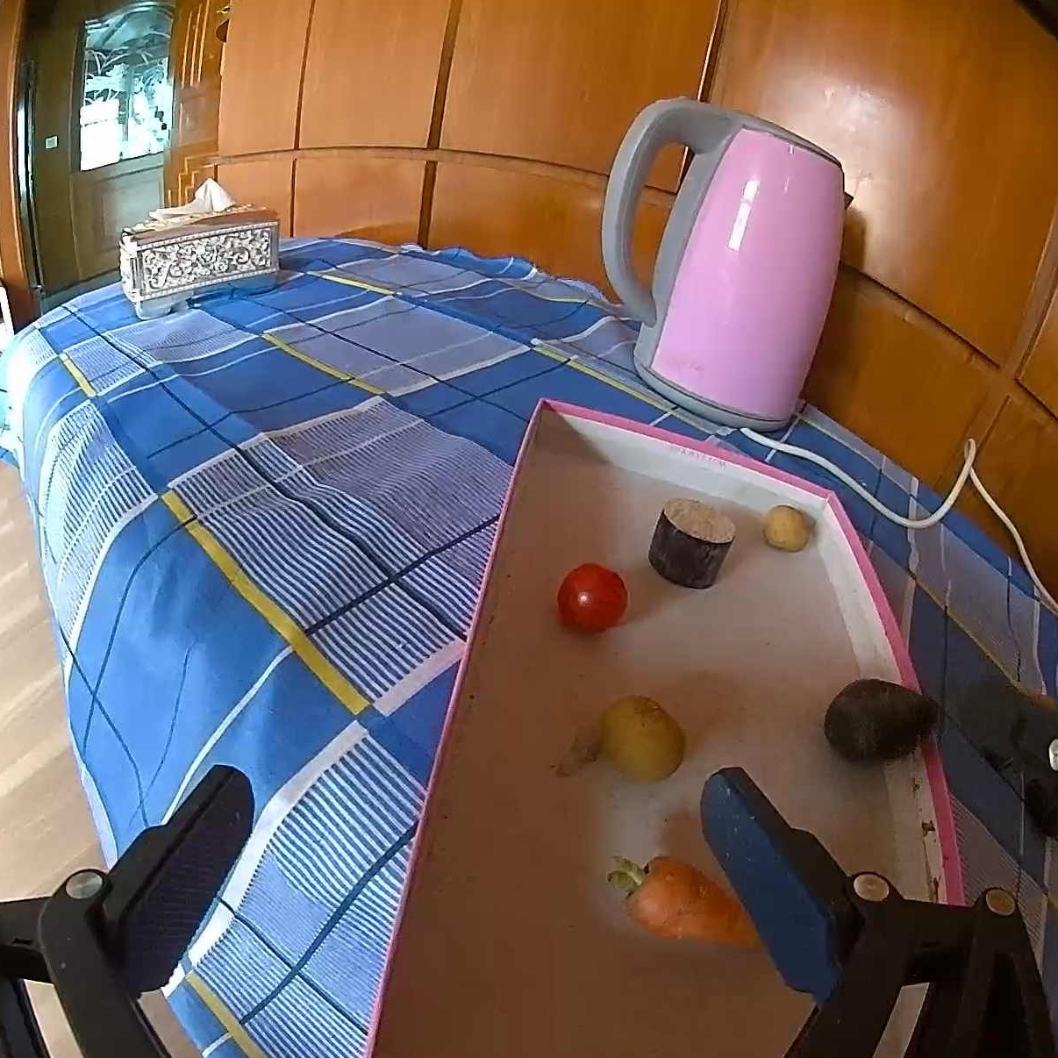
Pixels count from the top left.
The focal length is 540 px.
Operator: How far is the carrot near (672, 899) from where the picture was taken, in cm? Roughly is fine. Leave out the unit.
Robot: 12
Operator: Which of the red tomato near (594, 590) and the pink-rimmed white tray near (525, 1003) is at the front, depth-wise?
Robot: pink-rimmed white tray
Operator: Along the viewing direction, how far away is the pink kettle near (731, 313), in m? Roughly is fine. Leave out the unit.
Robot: 0.30
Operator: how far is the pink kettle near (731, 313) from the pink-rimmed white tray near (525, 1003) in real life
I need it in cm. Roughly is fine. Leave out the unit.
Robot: 40
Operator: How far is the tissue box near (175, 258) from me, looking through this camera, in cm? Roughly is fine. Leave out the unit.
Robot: 39
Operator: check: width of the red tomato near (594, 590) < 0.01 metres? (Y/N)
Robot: N.
